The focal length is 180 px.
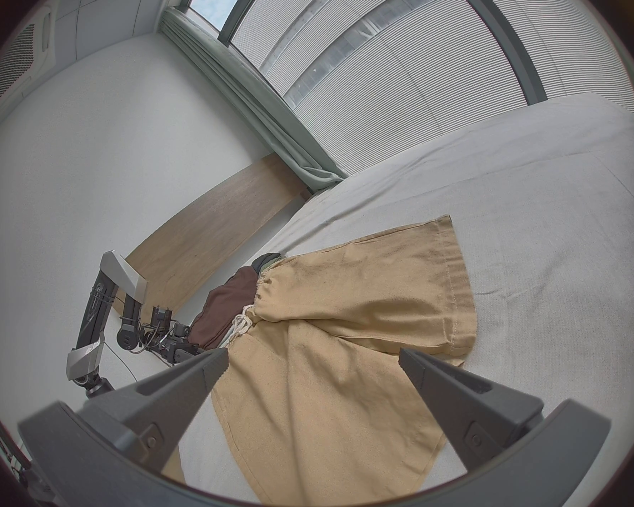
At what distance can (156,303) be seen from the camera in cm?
72.1

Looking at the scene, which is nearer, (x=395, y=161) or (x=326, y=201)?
(x=395, y=161)

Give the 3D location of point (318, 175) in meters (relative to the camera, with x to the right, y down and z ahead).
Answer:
(0.009, -0.549, 1.249)

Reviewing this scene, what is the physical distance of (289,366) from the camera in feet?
0.690

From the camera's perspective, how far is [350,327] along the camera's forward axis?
0.689ft

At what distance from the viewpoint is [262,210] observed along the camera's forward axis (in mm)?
1203

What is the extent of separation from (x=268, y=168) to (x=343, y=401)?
55.48 inches

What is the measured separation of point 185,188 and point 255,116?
2.332 feet

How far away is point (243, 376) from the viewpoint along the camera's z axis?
0.280 m

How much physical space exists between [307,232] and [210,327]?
46.0cm

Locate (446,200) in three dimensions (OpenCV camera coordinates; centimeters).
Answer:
(25.9, -10.8, 32.0)

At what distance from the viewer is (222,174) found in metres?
1.086

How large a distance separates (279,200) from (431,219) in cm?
114.5

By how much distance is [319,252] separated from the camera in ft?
1.413

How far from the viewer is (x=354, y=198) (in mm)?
702

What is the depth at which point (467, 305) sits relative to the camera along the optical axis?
15.0 centimetres

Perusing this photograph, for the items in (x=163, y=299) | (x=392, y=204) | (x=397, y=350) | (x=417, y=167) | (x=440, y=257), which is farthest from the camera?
(x=163, y=299)

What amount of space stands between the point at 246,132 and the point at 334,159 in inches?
27.94

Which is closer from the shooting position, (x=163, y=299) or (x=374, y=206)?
(x=374, y=206)

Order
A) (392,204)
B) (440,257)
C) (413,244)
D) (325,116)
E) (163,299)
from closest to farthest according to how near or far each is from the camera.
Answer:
1. (440,257)
2. (413,244)
3. (392,204)
4. (163,299)
5. (325,116)

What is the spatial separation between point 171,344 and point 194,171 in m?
1.055

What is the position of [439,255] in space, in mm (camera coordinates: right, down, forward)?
(163, 2, 220)

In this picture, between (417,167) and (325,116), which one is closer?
(417,167)
